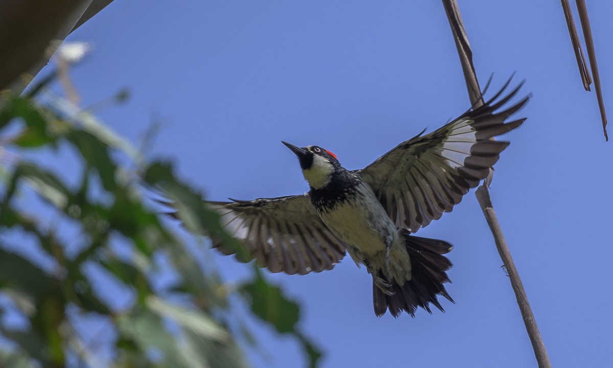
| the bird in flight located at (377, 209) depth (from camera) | 106.4 centimetres |
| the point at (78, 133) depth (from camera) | 50.9 centimetres |
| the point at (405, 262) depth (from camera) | 109.6 centimetres |
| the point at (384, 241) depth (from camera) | 106.9 centimetres |
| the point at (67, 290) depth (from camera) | 49.9 centimetres |
